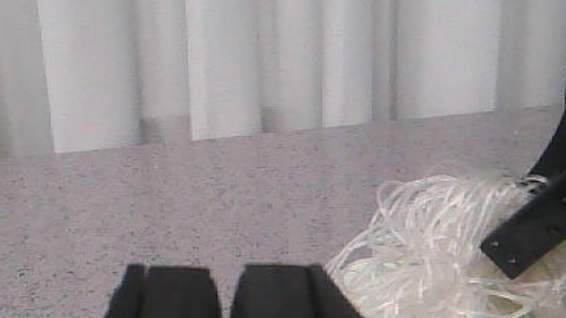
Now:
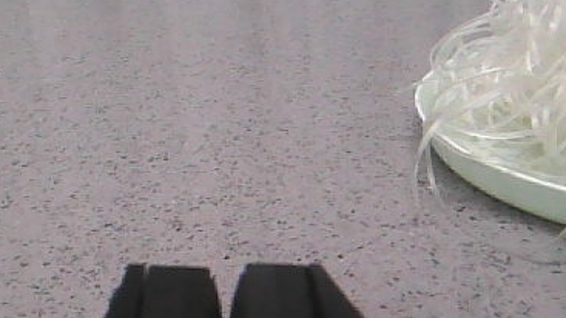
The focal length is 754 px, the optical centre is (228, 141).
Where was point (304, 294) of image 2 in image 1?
on the gripper
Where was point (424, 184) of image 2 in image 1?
out of view
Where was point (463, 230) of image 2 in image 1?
out of view
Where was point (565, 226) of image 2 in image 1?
out of view
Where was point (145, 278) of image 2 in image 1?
on the gripper
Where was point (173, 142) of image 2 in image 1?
out of view
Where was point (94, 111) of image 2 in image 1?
out of view
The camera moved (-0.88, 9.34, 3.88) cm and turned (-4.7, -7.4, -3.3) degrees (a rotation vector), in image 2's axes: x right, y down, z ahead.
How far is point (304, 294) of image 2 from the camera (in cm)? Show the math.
Match in image 1: it moves with the camera, so can't triangulate
Estimated depth: about 10.7 cm
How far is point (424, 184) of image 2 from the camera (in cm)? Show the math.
Match in image 1: out of view, so can't triangulate
Estimated depth: about 31.9 cm
